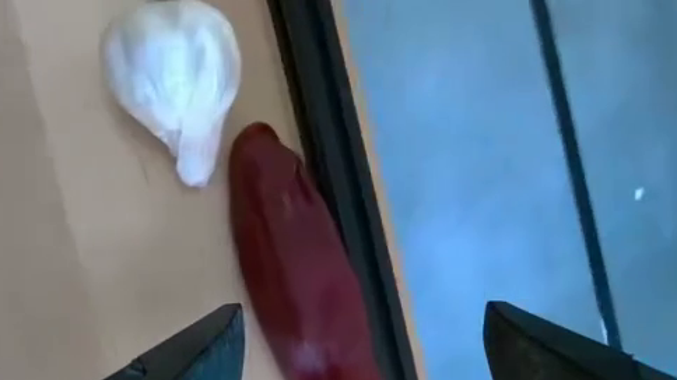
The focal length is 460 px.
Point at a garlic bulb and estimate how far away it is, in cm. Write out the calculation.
Pixel: (178, 77)
Edge pixels: (112, 93), (237, 93)
Apparent size = 237 - 112 = 125 px
True size ≈ 4.3 cm
Depth = focal length · true size / apparent size = 460 · 4.3 / 125 = 15.8 cm
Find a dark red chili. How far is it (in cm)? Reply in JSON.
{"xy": [304, 315], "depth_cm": 17.8}
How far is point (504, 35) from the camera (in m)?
1.389
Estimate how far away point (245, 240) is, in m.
0.183
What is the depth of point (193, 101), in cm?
16.0
